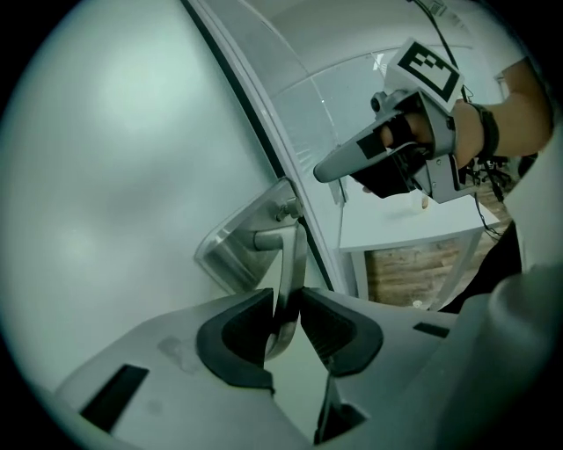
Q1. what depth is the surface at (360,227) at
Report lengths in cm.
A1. 47.2 cm

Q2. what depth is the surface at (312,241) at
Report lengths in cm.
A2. 27.6 cm

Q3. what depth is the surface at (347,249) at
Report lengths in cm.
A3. 43.0 cm

